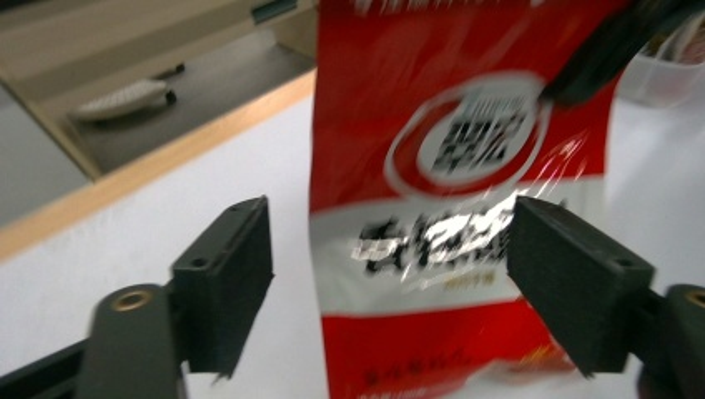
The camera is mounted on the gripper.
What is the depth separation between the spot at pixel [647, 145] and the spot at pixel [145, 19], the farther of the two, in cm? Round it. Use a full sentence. The depth gap between the spot at pixel [647, 145] and the farther spot at pixel [145, 19] is 83 cm.
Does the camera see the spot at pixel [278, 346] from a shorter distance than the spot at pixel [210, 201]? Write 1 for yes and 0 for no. 1
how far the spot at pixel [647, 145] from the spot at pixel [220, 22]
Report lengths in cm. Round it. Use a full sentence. The Euclidean distance from the spot at pixel [647, 145] to the spot at pixel [220, 22] measures 139 cm.
